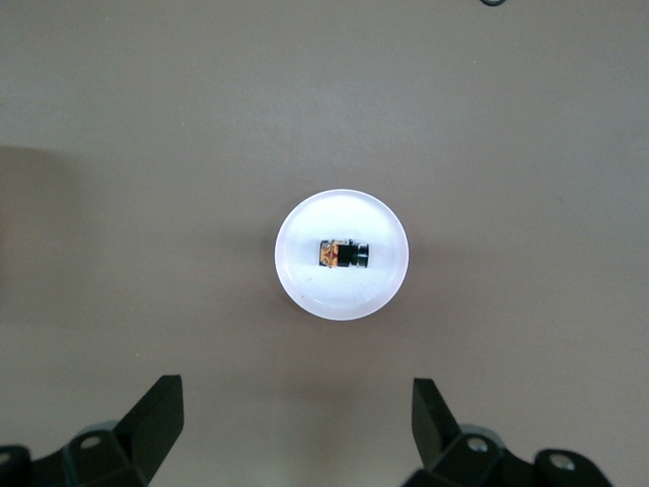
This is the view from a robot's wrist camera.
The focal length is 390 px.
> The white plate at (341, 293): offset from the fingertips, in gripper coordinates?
right 1.4 inches, down 2.3 inches and forward 15.8 inches
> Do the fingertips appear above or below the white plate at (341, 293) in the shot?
below
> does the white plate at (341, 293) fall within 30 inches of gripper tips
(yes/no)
yes
